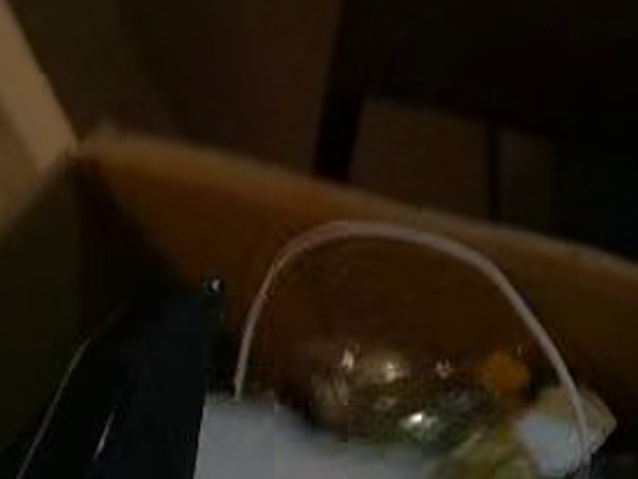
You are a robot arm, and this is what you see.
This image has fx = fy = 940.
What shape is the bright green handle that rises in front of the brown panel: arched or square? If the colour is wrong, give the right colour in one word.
White
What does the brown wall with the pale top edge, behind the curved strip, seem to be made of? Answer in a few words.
Cardboard, by the look of it
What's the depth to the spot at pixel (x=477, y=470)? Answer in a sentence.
It's roughly 0.344 m from the lens.
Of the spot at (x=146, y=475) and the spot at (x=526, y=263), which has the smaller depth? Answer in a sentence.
It looks like the spot at (x=146, y=475) is nearer.
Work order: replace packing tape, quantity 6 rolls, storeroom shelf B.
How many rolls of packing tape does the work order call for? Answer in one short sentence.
The work order calls for 6 rolls of packing tape.
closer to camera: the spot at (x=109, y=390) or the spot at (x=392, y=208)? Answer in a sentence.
That would be the spot at (x=109, y=390).
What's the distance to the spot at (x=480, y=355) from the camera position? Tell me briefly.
0.389 m or so.
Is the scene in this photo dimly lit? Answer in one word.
Yes
